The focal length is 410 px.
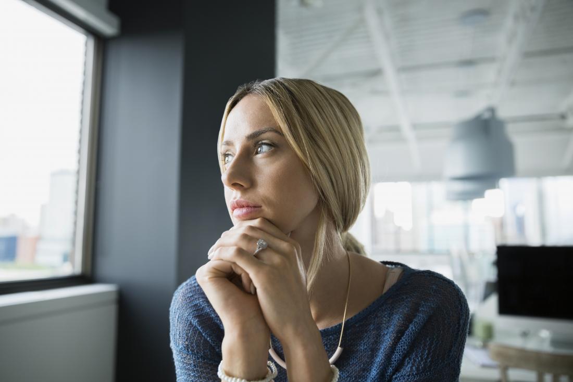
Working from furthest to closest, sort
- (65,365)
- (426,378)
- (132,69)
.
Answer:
(132,69) → (65,365) → (426,378)

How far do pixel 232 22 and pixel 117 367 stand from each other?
2.11 meters

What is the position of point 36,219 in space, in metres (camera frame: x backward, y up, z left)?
(-2.16, -0.15, 1.31)

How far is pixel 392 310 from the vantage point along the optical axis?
1.10m

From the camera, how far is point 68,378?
77.3 inches

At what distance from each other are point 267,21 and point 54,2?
4.42 ft

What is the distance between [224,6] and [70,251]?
67.4 inches

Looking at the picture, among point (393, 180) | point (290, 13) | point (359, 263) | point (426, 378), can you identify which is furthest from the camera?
point (393, 180)

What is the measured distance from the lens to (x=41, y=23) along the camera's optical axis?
2.19 meters

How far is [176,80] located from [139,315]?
1.27 meters

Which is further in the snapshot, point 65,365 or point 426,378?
point 65,365

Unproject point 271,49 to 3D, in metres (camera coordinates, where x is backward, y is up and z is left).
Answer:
(-2.93, 1.01, 0.11)

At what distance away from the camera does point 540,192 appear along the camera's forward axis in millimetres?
10883

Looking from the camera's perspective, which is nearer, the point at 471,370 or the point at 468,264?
the point at 471,370

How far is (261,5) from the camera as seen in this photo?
2867 mm

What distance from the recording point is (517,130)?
401 inches

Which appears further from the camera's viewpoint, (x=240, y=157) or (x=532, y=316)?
(x=532, y=316)

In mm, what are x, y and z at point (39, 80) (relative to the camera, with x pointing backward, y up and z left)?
(-2197, 587, 1318)

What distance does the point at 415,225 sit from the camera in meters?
12.1

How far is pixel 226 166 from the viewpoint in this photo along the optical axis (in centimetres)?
117

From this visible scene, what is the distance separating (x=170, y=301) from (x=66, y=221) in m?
0.79

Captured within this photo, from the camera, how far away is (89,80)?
2436 mm

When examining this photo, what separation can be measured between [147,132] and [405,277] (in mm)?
1644
